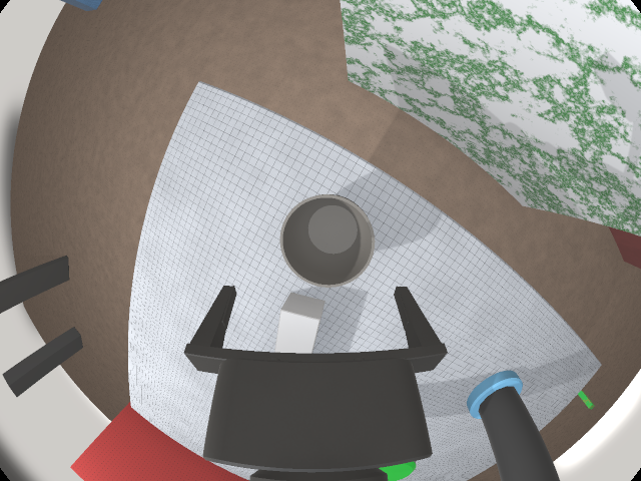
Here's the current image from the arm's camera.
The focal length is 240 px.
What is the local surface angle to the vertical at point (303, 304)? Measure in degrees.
Approx. 0 degrees.
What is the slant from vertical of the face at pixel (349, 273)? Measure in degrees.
Approx. 4 degrees.
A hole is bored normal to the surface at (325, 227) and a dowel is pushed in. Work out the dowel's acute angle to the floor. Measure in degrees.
Approx. 90 degrees.
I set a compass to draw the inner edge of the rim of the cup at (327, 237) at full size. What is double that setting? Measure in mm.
Approx. 65 mm.
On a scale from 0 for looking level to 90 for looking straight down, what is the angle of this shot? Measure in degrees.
Approx. 75 degrees.
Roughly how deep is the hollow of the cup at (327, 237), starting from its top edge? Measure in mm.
Approx. 50 mm.
